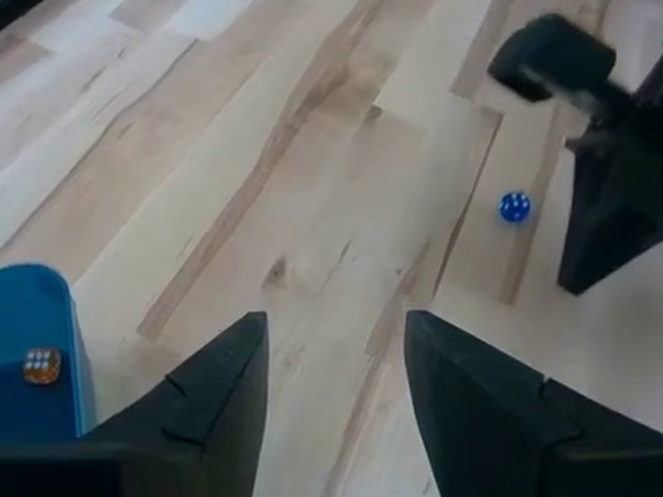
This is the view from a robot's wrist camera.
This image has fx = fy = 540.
[request] What's the as-the-crow-flies distance from the surface at 0,289 to the tiny orange die located at 40,366?
[reply] 4.9 centimeters
[request] Please compare the surface at 0,289 and the surface at 353,181 and say which is nearer to the camera.
[reply] the surface at 0,289
[request] Out of the surface at 315,93 and the surface at 382,416, which one is the farther away?
[reply] the surface at 315,93
